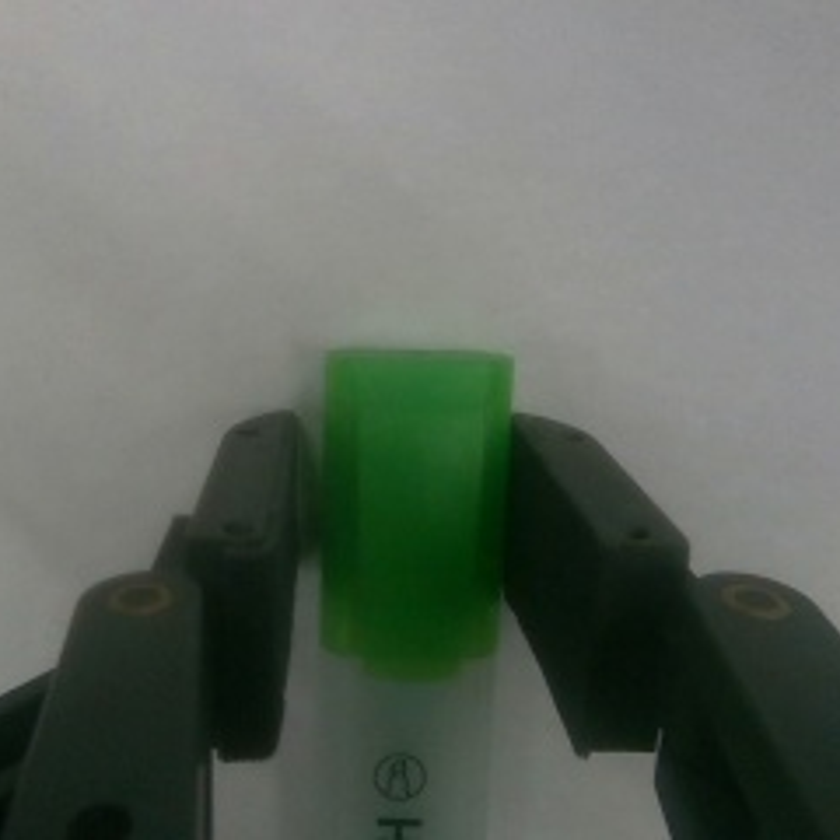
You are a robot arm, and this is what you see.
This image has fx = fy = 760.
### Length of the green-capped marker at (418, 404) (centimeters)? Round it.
Roughly 4 cm.

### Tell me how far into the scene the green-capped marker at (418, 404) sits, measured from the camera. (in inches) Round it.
Roughly 3 in.

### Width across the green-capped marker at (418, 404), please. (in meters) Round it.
Roughly 0.02 m.

